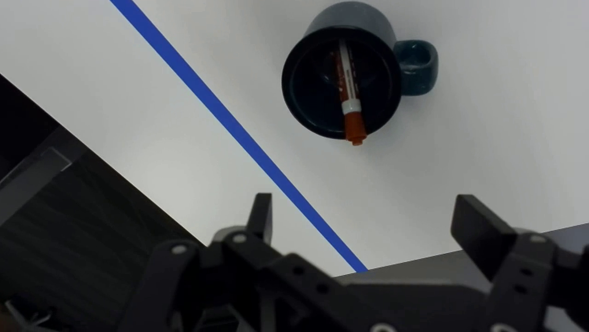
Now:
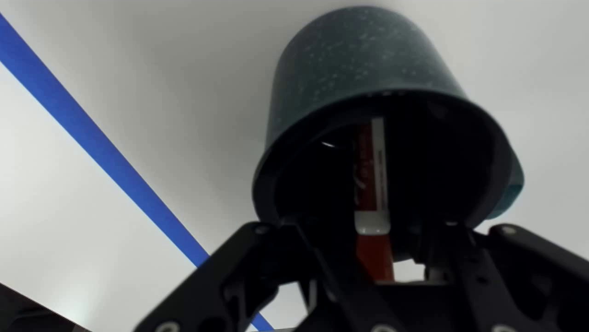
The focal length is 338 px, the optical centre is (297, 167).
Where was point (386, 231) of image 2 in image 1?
[354, 108]
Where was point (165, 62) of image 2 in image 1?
[251, 62]
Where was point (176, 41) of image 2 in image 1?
[253, 49]
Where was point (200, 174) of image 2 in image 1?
[282, 128]
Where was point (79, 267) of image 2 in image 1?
[229, 213]
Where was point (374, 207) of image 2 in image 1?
[347, 98]
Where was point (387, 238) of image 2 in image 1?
[356, 112]
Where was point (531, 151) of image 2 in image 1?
[491, 61]
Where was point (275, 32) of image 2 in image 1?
[297, 30]
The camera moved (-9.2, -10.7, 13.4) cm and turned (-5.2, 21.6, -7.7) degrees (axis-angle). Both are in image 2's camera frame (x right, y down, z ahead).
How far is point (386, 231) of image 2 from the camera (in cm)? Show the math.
Match in image 1: (354, 108)
Lens distortion: small
Corrected for the turn = (354, 108) rotated by (5.2, -21.6, 7.7) degrees = (235, 75)
Disparity in y = 75 - 231 = -156 px
Pixels from centre = 75 - 167 = -92 px
Depth = (focal length * move down - pixels from centre * move ahead) / disparity = (338 * (-10.7) - (-92) * 13.4) / (-156) = (-3616.6 - (-1232.8)) / (-156) = -2383.8 / (-156) = 15.3 cm
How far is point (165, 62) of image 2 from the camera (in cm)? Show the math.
Match in image 1: (251, 62)
Lens distortion: small
Corrected for the turn = (251, 62) rotated by (5.2, -21.6, 7.7) degrees = (123, -5)
Disparity in y = -5 - 62 = -67 px
Pixels from centre = -5 - 167 = -172 px
Depth = (focal length * move down - pixels from centre * move ahead) / disparity = (338 * (-10.7) - (-172) * 13.4) / (-67) = (-3616.6 - (-2304.8)) / (-67) = -1311.8 / (-67) = 19.6 cm
